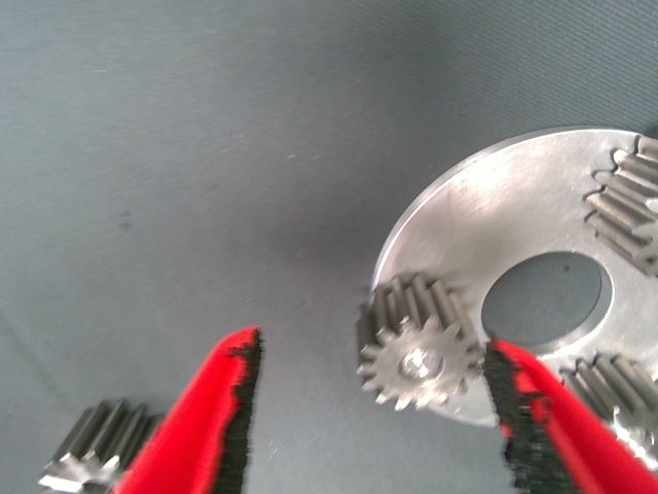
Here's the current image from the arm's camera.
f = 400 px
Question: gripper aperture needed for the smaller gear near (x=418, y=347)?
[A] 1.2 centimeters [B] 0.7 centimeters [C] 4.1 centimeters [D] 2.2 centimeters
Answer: [C] 4.1 centimeters

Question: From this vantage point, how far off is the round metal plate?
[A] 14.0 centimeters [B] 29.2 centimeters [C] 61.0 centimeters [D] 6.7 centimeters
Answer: [A] 14.0 centimeters

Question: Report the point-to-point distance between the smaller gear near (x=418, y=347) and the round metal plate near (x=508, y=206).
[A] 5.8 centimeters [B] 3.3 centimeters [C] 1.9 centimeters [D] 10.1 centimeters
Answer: [A] 5.8 centimeters

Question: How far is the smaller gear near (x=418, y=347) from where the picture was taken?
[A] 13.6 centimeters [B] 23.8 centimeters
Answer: [A] 13.6 centimeters

